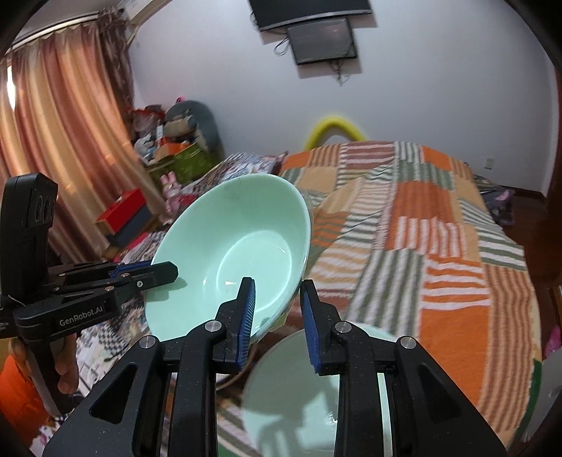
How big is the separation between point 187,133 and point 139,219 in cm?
87.8

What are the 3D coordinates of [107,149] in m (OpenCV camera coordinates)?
(-1.319, -0.660, 1.239)

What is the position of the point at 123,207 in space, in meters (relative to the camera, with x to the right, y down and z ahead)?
(-0.738, -0.125, 0.867)

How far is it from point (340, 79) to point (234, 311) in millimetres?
1479

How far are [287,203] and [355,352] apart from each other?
0.402 ft

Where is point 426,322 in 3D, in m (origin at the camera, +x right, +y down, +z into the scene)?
(0.200, 0.116, 0.216)

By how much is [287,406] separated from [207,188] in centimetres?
87.8

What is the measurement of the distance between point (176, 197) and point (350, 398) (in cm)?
108.3

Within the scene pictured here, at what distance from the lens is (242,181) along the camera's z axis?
0.620ft

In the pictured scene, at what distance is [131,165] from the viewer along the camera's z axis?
1377mm

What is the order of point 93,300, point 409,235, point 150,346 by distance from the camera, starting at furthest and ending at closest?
point 409,235 → point 93,300 → point 150,346

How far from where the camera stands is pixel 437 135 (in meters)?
1.065

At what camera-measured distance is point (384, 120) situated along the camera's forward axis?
1.161 meters

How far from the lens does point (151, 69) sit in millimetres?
1295

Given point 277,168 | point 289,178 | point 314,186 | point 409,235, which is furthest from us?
point 277,168

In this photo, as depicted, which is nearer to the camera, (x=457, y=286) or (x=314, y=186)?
(x=457, y=286)

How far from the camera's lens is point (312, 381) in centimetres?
20.5

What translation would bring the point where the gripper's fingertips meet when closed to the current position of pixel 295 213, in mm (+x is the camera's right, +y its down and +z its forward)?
(14, -51, 29)

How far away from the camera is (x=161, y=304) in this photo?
0.510 feet

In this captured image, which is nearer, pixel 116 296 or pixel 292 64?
pixel 116 296

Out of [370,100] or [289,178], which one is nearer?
[289,178]

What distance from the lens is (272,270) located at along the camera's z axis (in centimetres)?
16.9

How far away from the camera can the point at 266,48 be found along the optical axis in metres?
1.056

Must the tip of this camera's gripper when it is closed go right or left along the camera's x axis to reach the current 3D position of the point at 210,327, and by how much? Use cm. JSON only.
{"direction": "left", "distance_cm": 2.7}

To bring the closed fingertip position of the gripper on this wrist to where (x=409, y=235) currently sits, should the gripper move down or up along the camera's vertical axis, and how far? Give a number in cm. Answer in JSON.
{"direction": "up", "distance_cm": 3.4}

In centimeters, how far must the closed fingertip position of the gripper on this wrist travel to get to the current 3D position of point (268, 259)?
5.1

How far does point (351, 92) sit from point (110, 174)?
71.49 inches
